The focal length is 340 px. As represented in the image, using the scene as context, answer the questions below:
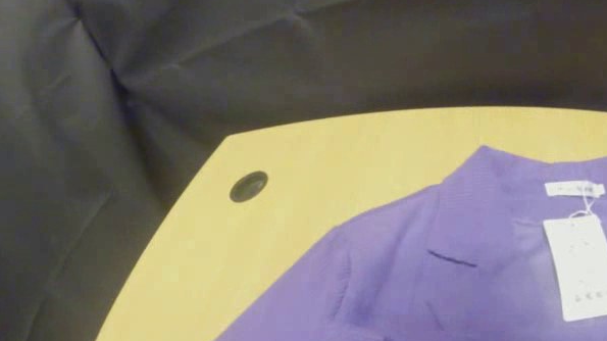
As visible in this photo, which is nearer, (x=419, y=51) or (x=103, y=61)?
(x=419, y=51)

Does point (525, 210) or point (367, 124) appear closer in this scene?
point (525, 210)

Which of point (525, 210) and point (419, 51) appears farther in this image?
point (419, 51)

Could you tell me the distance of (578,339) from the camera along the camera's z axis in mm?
117

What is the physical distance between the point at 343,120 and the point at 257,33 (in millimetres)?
222

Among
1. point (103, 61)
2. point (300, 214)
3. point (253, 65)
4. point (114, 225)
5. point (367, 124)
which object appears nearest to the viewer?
point (300, 214)

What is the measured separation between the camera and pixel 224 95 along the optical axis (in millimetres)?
631

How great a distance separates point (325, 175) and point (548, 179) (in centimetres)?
25.0

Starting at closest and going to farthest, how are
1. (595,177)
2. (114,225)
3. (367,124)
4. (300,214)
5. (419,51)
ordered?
(595,177) → (300,214) → (419,51) → (367,124) → (114,225)

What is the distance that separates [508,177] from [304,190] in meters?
0.226

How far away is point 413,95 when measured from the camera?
466 mm

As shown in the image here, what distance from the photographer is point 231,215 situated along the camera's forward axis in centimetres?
40.4

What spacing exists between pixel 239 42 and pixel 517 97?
44.4 cm

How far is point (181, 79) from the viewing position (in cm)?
64.3

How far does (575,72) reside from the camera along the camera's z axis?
0.308 meters

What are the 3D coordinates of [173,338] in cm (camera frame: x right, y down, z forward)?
(-13.6, 17.8, 26.8)

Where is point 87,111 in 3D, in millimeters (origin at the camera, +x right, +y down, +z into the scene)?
(-582, -222, 742)

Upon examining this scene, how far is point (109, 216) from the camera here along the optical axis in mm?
851

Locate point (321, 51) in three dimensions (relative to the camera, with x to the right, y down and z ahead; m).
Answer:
(0.022, -0.212, 0.480)

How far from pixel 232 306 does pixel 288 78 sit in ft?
1.383

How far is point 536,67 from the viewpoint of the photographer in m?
0.338

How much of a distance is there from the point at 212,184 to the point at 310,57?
0.270 m

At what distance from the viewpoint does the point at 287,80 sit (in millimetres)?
549
